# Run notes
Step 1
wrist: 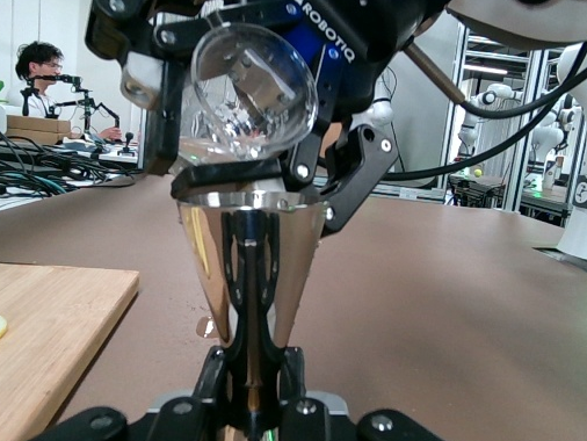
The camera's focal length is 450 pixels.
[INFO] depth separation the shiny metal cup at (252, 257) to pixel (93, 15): 47 mm
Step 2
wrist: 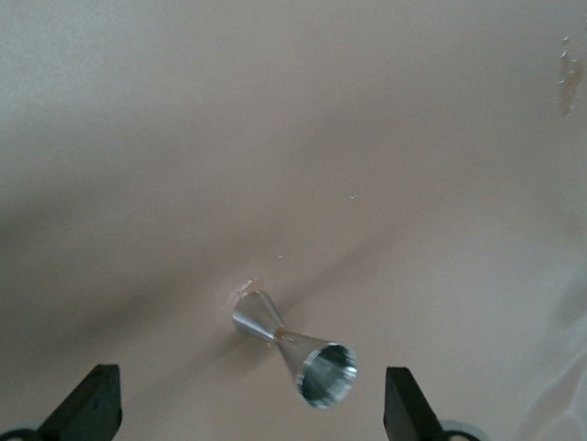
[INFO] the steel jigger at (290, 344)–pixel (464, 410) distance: 397 mm
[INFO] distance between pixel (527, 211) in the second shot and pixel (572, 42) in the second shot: 227 mm
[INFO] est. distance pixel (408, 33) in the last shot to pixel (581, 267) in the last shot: 517 mm
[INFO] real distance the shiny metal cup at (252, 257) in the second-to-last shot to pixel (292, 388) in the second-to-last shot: 41 mm
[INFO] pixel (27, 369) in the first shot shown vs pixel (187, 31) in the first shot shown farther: Pixel (27, 369) in the first shot shown
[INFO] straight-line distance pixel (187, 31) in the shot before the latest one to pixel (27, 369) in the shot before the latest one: 199 mm
